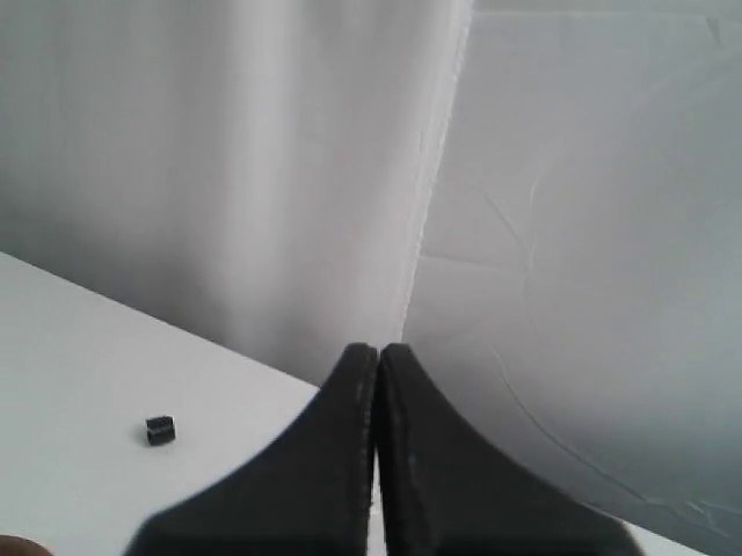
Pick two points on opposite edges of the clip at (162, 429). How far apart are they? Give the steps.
Physical span ≈ 2.5 cm
Edge pixels: (147, 433), (175, 427)
Span in pixels = √((175 - 147)² + (433 - 427)²) = 29 px
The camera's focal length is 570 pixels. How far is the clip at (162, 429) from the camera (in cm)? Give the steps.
Distance from the camera = focal length × physical span / span in pixels = 570 × 2.5 / 29 = 49.1 cm
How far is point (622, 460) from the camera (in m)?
0.597
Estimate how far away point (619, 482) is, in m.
0.605
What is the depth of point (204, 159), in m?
0.736
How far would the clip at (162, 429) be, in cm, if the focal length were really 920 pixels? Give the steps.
Distance from the camera = focal length × physical span / span in pixels = 920 × 2.5 / 29 = 79.3 cm
